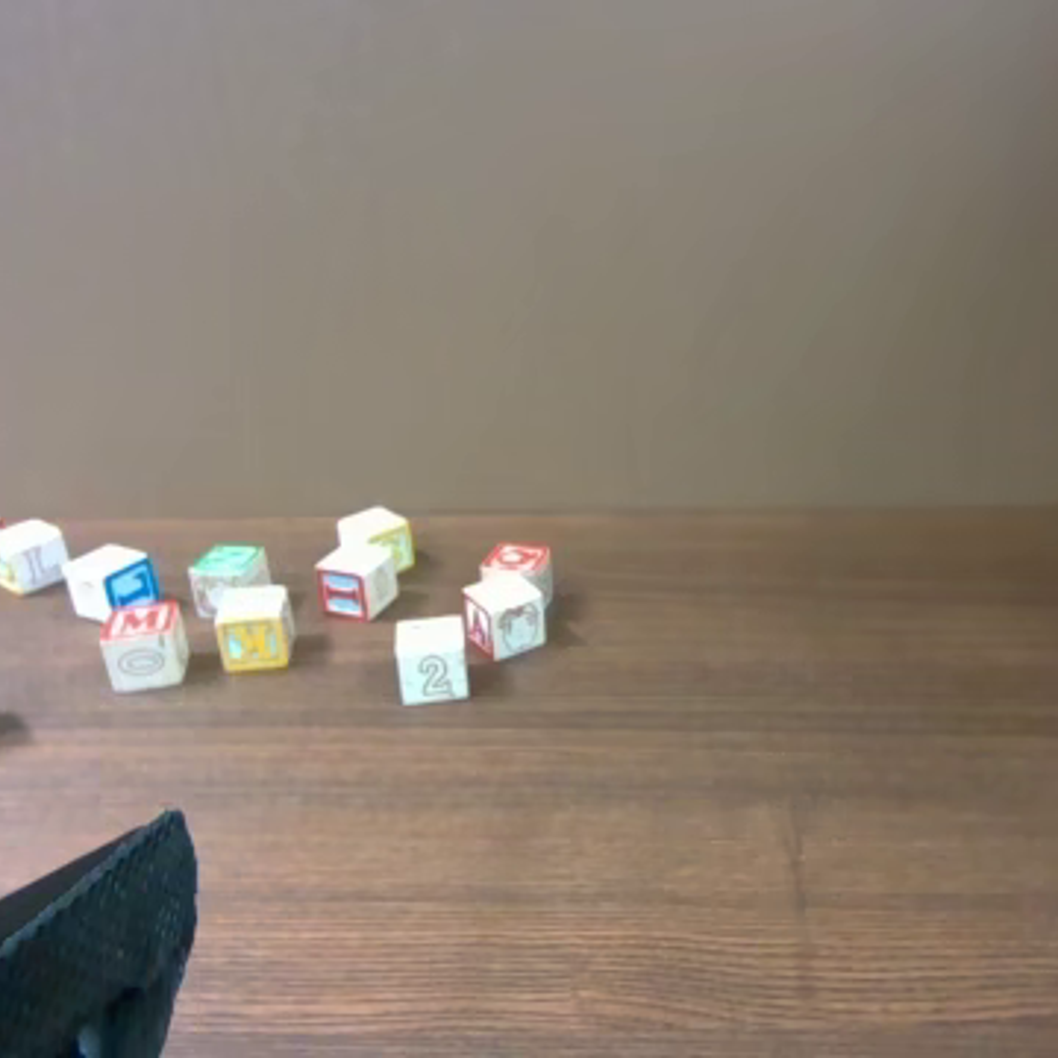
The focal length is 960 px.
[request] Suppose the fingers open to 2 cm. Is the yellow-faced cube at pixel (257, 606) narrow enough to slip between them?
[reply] no
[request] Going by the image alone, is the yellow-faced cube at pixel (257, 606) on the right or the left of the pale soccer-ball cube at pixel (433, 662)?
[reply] left
